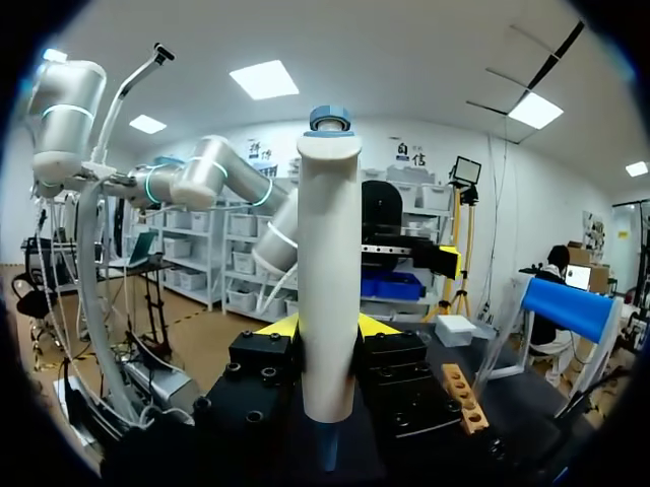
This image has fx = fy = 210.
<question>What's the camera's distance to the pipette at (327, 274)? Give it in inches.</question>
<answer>about 3.2 inches</answer>
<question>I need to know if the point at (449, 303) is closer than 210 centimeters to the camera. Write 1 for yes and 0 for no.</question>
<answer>1</answer>
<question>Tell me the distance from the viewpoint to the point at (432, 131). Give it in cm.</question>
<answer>about 227.4 centimeters</answer>
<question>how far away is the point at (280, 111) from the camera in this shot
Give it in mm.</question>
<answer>about 2464 millimeters</answer>
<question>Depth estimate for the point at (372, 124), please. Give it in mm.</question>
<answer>about 2427 millimeters</answer>
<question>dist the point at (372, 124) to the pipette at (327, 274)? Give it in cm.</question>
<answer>about 281.2 centimeters</answer>
